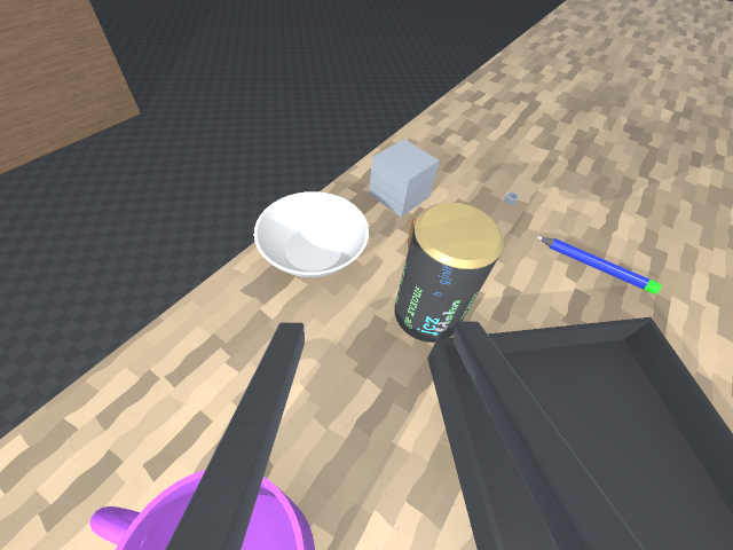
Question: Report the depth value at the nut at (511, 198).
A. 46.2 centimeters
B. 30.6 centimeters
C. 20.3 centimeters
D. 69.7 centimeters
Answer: A. 46.2 centimeters

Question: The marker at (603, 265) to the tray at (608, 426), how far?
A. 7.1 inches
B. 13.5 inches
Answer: A. 7.1 inches

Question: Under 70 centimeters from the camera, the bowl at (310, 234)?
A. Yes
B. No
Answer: A. Yes

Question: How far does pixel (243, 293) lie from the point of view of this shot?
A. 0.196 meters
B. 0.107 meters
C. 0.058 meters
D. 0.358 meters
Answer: D. 0.358 meters

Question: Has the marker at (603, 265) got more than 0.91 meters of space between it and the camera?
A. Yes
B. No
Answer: B. No

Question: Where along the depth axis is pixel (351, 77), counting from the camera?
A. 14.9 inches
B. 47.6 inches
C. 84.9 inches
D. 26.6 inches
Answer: C. 84.9 inches

